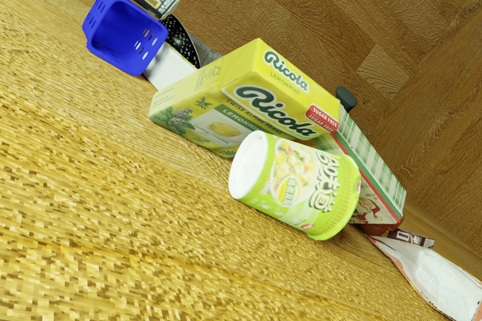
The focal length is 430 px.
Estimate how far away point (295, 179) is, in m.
0.389
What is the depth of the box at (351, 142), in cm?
55.1
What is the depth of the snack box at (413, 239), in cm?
78.6
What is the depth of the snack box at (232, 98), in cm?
44.8
